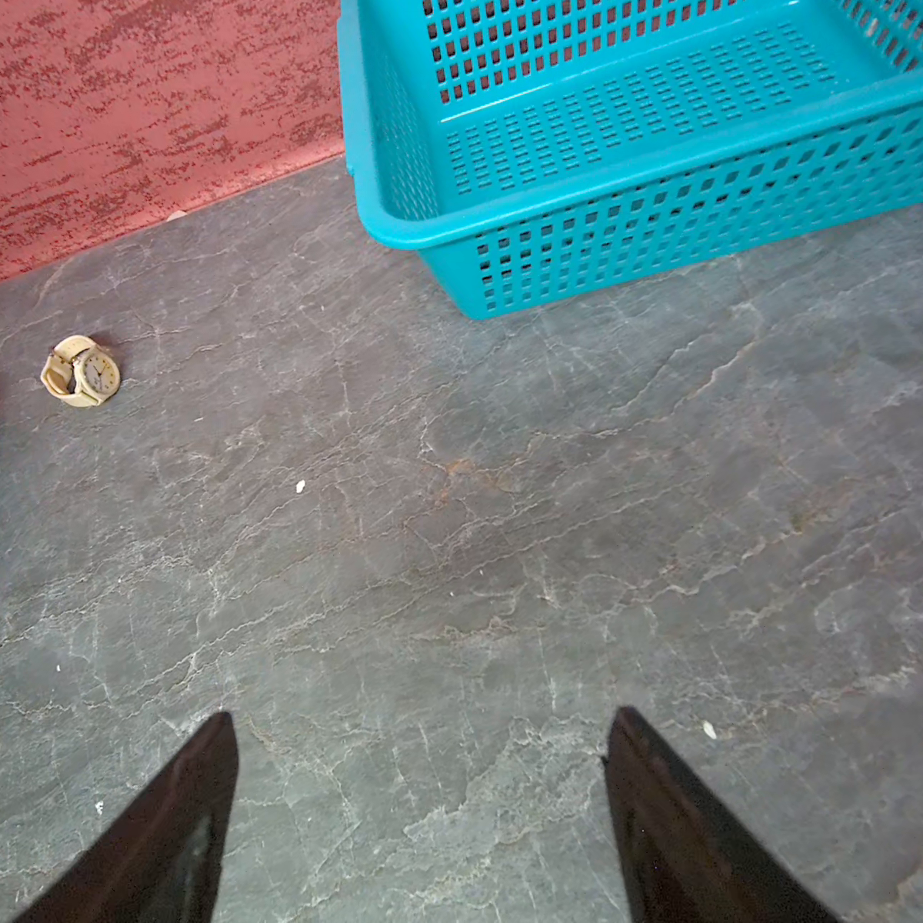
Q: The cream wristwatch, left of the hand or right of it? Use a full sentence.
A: Relative to my fingers, the cream wristwatch is on my left.
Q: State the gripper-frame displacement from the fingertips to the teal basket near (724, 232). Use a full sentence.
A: Your fingertips get to the teal basket if you move the hand 0.170 m right, 0.059 m up and 0.233 m forward.
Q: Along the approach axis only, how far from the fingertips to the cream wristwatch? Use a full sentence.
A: Along the gripper's pointing direction, the cream wristwatch lies ahead of the fingertips by 0.289 m.
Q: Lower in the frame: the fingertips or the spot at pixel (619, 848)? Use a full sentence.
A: In the frame, the spot at pixel (619, 848) appears lower than the fingertips.
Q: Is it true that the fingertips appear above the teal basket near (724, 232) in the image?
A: No.
